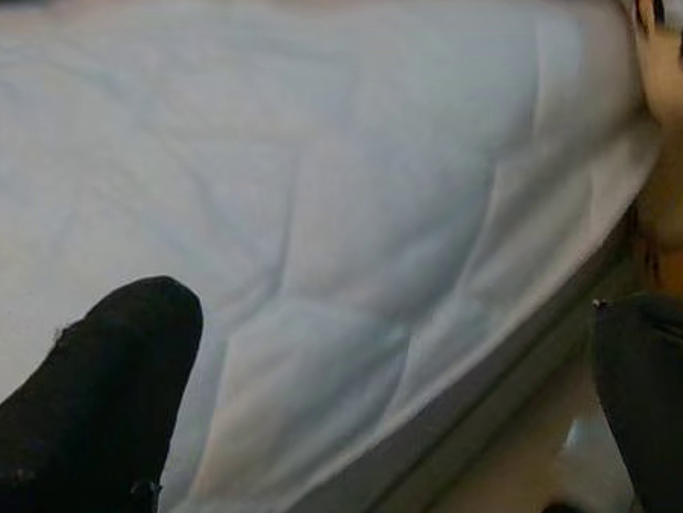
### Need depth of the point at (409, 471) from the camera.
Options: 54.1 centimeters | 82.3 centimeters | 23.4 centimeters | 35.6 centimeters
54.1 centimeters

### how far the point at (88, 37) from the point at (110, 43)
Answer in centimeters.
1.8 centimeters

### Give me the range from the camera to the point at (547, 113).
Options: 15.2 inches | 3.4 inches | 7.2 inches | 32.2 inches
15.2 inches

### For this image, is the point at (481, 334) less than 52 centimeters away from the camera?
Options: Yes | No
Yes

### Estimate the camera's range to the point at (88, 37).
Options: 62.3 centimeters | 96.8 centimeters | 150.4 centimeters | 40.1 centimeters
40.1 centimeters

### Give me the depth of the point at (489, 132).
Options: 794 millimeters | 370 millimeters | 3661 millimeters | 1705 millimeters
370 millimeters

